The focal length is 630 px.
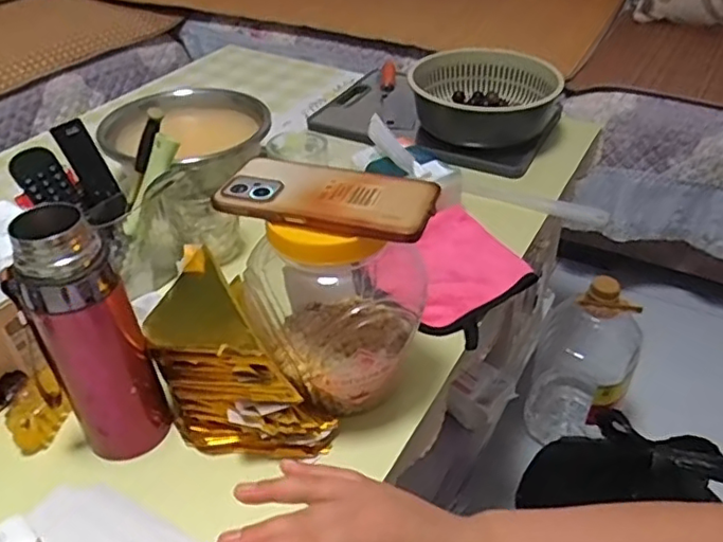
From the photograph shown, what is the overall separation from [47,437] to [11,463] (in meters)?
0.031

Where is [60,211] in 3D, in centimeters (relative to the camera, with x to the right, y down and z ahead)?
(-20.4, -4.1, 44.7)

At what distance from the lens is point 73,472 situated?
21.15 inches

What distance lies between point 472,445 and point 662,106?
2.478ft

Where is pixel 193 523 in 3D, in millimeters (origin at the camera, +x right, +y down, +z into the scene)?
(-130, 197, 503)

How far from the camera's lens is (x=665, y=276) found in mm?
1425

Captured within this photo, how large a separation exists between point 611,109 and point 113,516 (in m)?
1.129

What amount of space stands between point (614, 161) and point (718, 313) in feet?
1.479

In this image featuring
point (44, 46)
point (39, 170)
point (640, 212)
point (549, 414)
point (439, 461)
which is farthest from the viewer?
point (44, 46)

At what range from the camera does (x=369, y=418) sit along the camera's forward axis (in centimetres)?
56.5

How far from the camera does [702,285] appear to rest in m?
1.390

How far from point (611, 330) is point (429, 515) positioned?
2.521ft

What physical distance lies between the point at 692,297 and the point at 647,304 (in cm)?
11.2

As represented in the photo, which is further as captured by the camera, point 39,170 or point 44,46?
point 44,46

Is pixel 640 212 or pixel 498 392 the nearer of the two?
pixel 498 392

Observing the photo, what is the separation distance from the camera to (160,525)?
479 millimetres

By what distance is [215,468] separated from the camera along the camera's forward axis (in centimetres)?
53.2

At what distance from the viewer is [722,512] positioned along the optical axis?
391mm

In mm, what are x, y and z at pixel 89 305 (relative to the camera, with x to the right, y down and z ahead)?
(-193, 25, 465)

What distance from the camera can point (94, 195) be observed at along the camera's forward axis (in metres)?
0.706

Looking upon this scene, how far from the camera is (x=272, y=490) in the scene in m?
0.407

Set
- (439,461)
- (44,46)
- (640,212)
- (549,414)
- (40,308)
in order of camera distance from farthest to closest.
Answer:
(44,46) > (640,212) > (549,414) > (439,461) > (40,308)

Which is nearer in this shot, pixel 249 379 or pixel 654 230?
pixel 249 379
